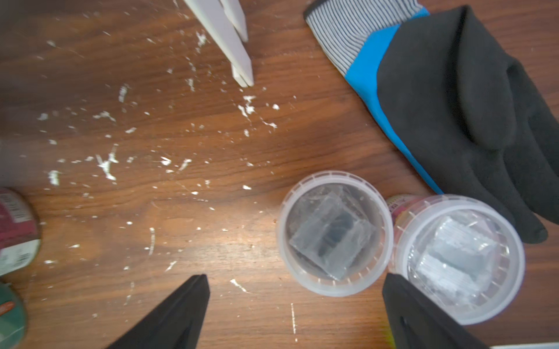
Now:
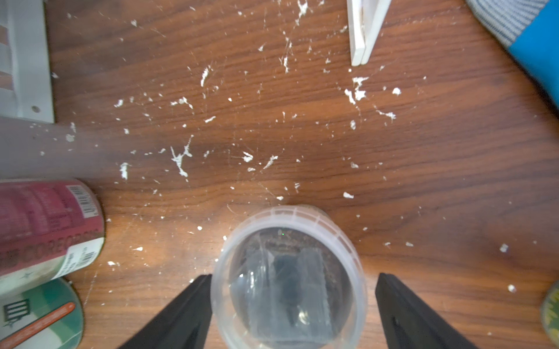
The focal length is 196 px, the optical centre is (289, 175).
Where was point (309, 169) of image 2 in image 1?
[216, 168]
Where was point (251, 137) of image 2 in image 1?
[167, 144]
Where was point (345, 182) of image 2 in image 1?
[244, 177]
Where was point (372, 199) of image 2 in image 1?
[263, 190]
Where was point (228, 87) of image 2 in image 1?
[145, 103]
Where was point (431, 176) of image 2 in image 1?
[302, 170]
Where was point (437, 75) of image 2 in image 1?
[302, 95]
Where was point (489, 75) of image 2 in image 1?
[336, 95]
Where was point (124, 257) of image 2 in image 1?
[61, 255]
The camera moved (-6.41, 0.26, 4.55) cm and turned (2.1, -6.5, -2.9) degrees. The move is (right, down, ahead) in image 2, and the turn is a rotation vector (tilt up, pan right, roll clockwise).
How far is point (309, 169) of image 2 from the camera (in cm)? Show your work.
In image 1: (216, 168)
Lens distortion: small
With the camera's turn undone = (216, 168) rotated by (-2.1, 6.5, 2.9) degrees = (241, 172)
Shift in x = 241 − 309 = -68 px
Pixels from centre = 241 − 289 = -48 px
Depth = (focal length × move right − pixels from centre × move ahead) / shift = (196 × (-6.41) − (-48) × 4.55) / (-68) = (-1256.36 − (-218.4)) / (-68) = -1037.96 / (-68) = 15.3 cm
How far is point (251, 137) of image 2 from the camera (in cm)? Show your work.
In image 1: (167, 144)
Lens distortion: small
With the camera's turn undone = (167, 144) rotated by (-2.1, 6.5, 2.9) degrees = (198, 148)
Shift in x = 198 − 251 = -53 px
Pixels from centre = 198 − 289 = -91 px
Depth = (focal length × move right − pixels from centre × move ahead) / shift = (196 × (-6.41) − (-91) × 4.55) / (-53) = (-1256.36 − (-414.05)) / (-53) = -842.31 / (-53) = 15.9 cm
